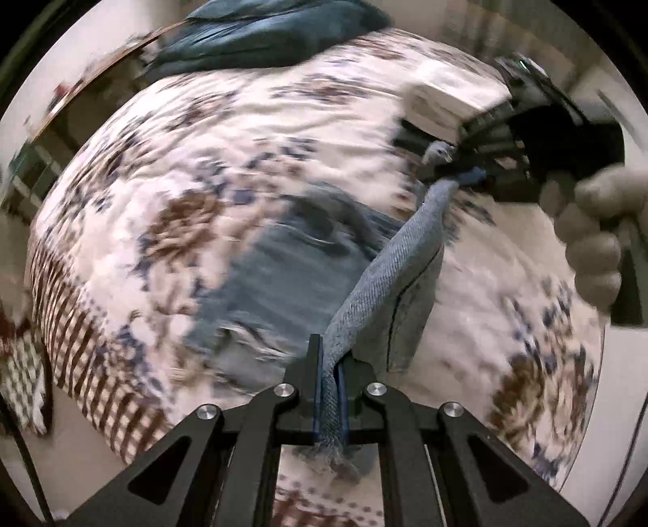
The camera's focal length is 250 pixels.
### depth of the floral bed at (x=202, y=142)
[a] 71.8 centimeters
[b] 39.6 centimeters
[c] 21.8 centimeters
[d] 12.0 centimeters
[b]

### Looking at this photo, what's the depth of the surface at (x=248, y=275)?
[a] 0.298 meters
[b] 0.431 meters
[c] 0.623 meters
[a]

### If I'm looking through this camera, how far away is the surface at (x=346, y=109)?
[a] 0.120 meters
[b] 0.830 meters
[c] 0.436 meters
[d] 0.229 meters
[c]

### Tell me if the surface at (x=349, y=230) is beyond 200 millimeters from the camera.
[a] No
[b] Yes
[b]

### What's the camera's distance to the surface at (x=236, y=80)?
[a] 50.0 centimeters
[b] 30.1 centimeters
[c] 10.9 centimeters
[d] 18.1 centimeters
[a]

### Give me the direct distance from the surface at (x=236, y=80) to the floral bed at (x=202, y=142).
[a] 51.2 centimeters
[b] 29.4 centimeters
[b]

